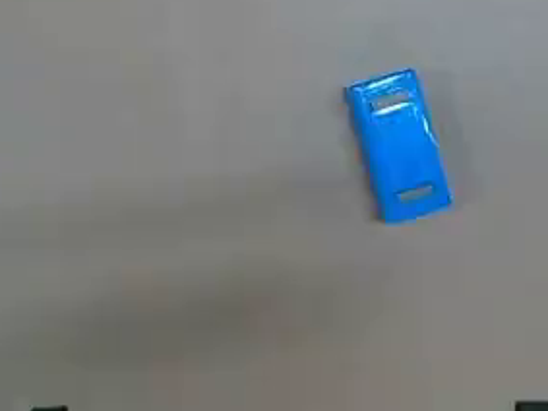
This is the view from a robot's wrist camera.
how big is the small blue block eraser at column 388, row 107 lengthwise
Answer:
108 mm
the small blue block eraser at column 388, row 107 broader than 89 mm
Answer:
nope
Along the viewing direction, how far away is the small blue block eraser at column 388, row 107?
Answer:
557 mm
